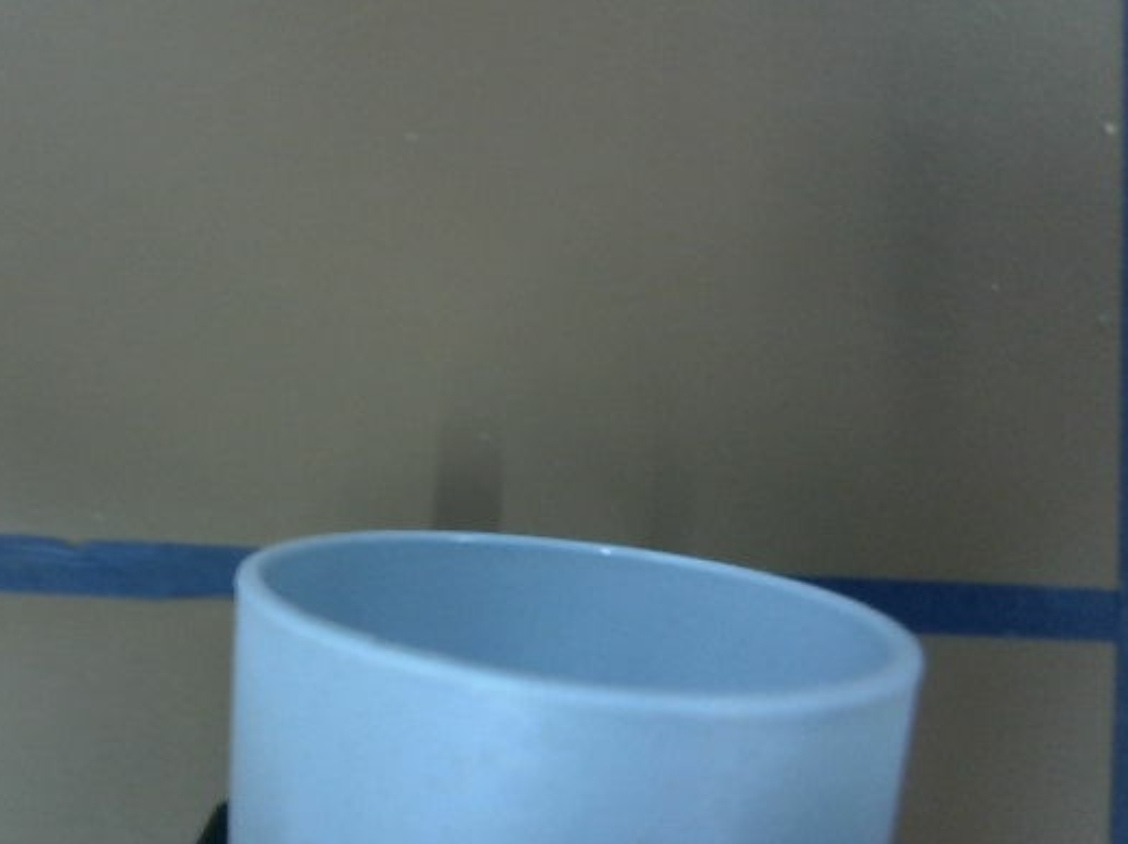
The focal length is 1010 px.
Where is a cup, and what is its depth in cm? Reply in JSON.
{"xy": [531, 758], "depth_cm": 9.4}
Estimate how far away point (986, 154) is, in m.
0.19
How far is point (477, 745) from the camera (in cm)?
9.5
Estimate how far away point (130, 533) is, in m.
0.17
